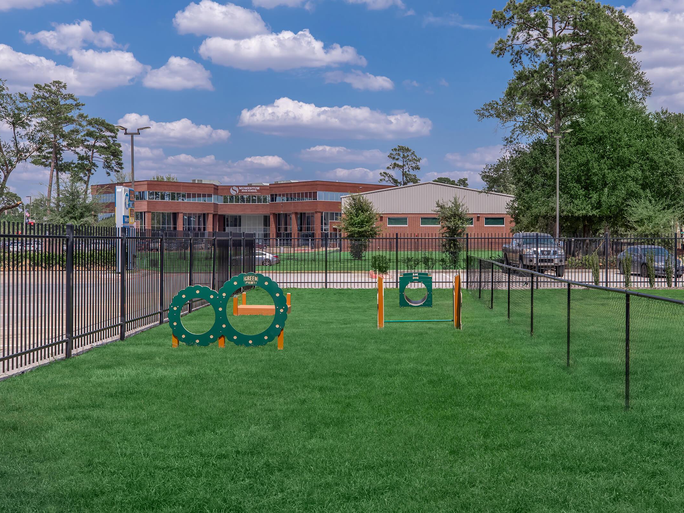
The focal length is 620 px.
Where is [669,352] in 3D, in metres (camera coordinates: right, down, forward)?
(3.88, 1.14, 7.23)

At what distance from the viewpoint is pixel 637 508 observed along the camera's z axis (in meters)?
4.45

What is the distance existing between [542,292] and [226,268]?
33.9 ft

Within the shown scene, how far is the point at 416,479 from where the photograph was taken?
4968 millimetres

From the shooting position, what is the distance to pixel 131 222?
32.0 meters

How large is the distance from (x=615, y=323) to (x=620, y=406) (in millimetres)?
1787

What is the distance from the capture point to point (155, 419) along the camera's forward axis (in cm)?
662

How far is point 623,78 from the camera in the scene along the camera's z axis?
47648 millimetres

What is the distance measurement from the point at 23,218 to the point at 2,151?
13.1m

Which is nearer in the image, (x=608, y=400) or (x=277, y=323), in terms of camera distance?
(x=608, y=400)

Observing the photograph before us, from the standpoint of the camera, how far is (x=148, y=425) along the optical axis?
6386 mm

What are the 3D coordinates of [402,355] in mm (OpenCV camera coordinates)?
(983, 1607, 10025)

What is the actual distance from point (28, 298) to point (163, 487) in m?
5.12

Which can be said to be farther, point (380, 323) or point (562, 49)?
point (562, 49)

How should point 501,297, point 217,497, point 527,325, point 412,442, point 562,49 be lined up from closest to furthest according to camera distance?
point 217,497
point 412,442
point 527,325
point 501,297
point 562,49

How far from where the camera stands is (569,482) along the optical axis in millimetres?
4922

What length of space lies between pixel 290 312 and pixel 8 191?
44.9 metres

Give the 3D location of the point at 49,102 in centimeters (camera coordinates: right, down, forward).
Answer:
(-2770, -1461, 5873)

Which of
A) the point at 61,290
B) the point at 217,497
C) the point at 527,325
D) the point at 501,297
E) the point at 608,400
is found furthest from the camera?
the point at 501,297

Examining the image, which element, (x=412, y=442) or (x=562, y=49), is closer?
(x=412, y=442)

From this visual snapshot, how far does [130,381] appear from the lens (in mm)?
8332

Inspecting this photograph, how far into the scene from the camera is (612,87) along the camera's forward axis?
44338mm

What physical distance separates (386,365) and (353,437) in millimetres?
3350
